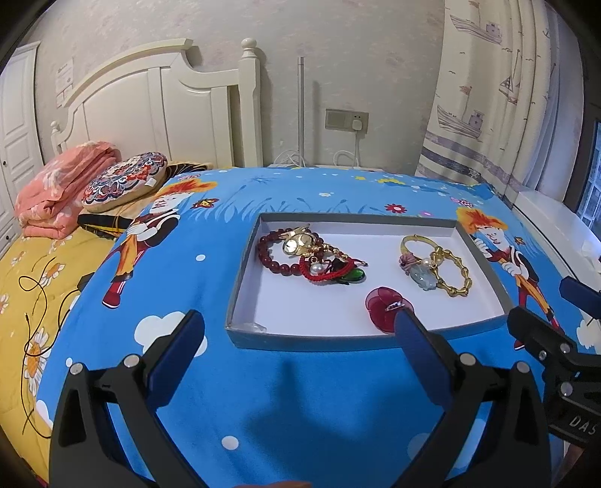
**Which one is deeper in the image, the pale blue stone pendant located at (423, 278) or the red flower brooch located at (385, 306)?
1) the red flower brooch
2) the pale blue stone pendant**
2

**Okay, the shallow grey box located at (240, 278) versus the spot at pixel (245, 92): which one's closer to the camera?
1) the shallow grey box located at (240, 278)
2) the spot at pixel (245, 92)**
1

**Distance of the spot at pixel (386, 369) from the lens?
1) 4.3 inches
2) 6.5 inches
3) 2.9 inches**
2

